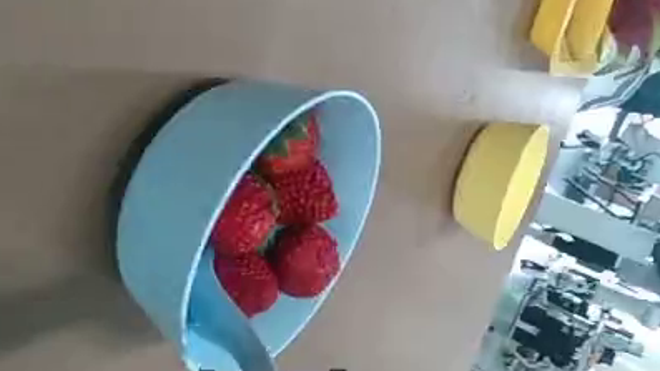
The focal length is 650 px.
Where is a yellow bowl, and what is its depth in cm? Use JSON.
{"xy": [504, 158], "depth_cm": 52.4}
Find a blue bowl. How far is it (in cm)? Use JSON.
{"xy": [192, 167], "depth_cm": 19.7}
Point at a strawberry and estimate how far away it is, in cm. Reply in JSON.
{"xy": [246, 277], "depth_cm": 24.9}
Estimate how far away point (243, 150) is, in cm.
19.1
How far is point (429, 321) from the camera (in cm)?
67.1
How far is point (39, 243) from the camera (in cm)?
20.2
